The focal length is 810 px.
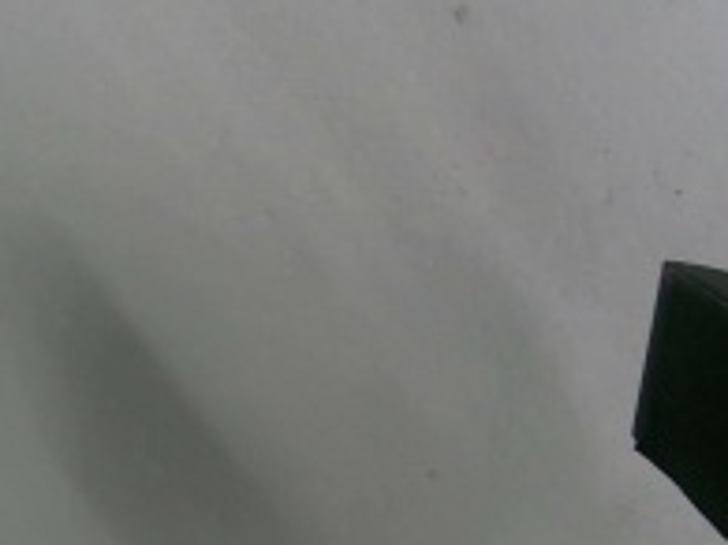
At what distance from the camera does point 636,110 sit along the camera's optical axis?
0.133m

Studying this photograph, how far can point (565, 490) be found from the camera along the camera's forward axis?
0.135 metres

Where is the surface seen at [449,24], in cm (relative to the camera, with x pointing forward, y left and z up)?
(12.7, -1.2, 3.8)

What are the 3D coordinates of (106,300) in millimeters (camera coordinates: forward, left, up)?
(120, 40, -4)

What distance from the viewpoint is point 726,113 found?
136 millimetres

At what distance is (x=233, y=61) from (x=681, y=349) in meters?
0.072

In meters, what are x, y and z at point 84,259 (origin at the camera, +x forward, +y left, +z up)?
(0.119, 0.043, 0.002)

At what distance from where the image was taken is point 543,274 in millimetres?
132

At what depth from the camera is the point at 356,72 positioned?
0.410ft

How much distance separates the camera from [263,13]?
0.400 ft

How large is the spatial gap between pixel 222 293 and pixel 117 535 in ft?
0.137

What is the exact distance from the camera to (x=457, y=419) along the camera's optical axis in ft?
0.431

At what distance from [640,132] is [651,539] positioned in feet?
0.208

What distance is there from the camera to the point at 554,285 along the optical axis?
13.3 centimetres

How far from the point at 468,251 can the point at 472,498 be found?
38mm

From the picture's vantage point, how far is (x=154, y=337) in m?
0.122

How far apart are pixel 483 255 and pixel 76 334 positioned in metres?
0.064

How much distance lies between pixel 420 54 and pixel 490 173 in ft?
0.070
